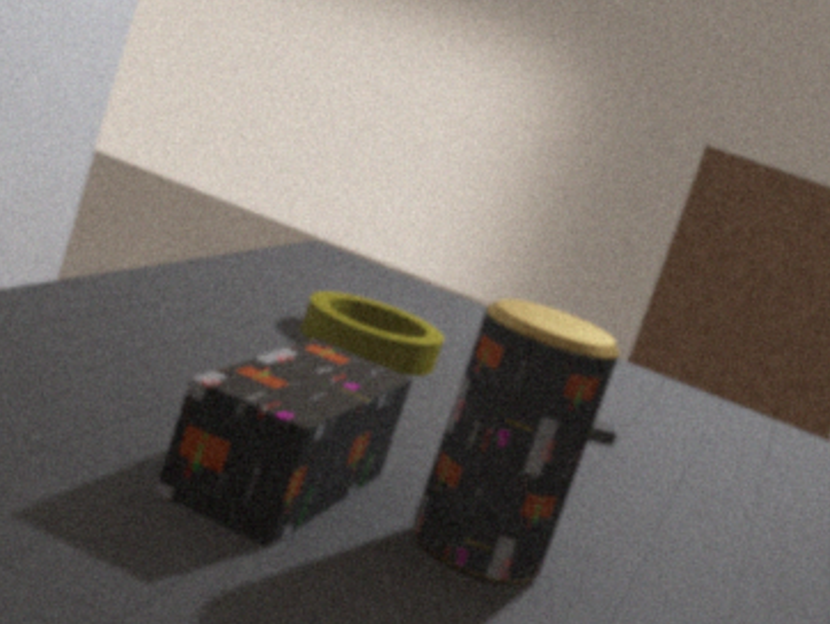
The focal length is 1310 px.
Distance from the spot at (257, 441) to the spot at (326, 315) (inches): 13.5
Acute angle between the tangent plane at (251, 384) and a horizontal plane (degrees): 0
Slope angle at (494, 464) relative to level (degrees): 90
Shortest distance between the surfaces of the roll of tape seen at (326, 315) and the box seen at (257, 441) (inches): 7.4
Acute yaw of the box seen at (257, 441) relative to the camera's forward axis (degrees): 16
